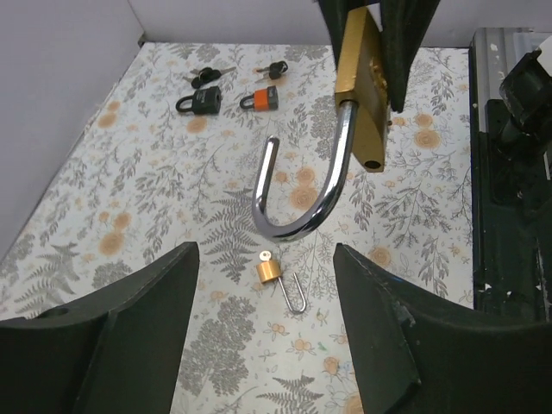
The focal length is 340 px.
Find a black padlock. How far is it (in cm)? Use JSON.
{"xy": [205, 99], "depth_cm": 63.1}
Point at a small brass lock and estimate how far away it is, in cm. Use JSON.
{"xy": [360, 84], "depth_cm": 14.2}
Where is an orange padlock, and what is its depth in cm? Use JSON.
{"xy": [263, 99], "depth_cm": 61.6}
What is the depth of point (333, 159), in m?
0.13
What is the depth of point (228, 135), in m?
0.61
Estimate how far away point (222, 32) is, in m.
0.77
